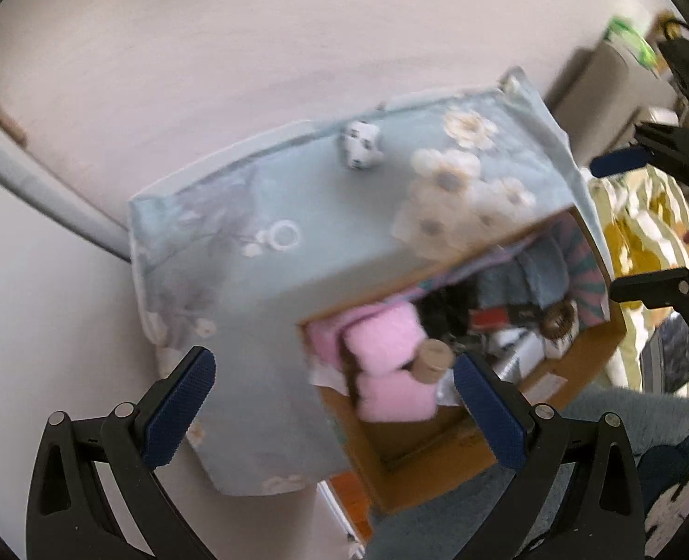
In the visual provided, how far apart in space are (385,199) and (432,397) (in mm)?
252

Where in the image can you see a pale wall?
[195, 79]

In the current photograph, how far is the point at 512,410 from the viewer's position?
6.8 cm

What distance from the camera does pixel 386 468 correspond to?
255 mm

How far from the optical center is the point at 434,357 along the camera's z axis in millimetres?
252

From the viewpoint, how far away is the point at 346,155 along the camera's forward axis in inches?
15.17

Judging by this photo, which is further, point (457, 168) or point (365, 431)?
point (457, 168)

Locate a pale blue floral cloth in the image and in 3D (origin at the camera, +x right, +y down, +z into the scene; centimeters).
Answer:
[288, 263], at (-6.4, -1.9, 32.2)

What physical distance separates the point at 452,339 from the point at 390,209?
0.599 ft

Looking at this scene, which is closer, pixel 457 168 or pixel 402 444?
pixel 402 444

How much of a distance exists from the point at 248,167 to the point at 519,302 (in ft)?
1.261

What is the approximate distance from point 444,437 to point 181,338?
31.7 cm

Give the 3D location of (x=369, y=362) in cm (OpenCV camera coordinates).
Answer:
(2.4, 7.7, 25.9)

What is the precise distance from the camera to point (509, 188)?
0.404 meters

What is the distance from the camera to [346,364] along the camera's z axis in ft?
0.936

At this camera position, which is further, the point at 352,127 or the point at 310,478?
the point at 352,127

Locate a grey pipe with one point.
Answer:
(34, 170)

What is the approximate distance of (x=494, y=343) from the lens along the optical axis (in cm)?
27.4

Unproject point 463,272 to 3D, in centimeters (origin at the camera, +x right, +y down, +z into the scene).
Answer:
(12.1, -0.9, 27.2)

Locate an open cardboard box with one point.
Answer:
(428, 468)

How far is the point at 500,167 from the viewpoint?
40.1 cm
